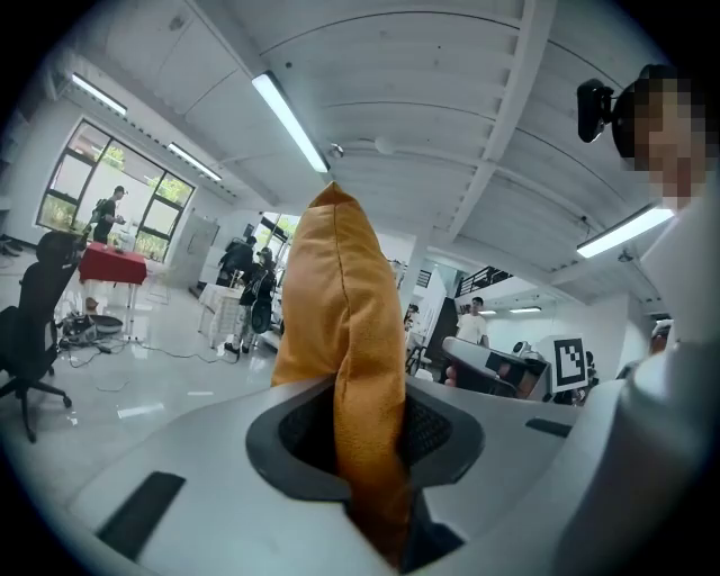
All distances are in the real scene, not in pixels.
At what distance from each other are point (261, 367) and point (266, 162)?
318.2 cm

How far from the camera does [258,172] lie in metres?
2.568

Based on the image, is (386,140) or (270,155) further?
(270,155)

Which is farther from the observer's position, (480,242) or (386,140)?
(480,242)

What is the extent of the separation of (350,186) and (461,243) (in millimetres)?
2028

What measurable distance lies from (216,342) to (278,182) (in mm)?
2967

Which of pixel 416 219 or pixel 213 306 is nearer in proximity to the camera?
pixel 213 306

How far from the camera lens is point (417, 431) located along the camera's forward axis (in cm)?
7.8

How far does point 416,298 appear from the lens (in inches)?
272.84

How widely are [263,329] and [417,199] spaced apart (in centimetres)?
281.8

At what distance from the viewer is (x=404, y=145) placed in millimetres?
1238

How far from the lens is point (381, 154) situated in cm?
159.8

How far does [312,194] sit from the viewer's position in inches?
113.83

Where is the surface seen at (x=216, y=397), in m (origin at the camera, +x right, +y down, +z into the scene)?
(-1.316, 1.003, 1.124)

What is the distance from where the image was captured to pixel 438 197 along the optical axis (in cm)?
193.5

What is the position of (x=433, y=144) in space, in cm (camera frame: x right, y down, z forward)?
(69.6, -136.2, 124.0)

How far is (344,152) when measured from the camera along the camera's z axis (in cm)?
172.2

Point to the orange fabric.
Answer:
(349, 339)
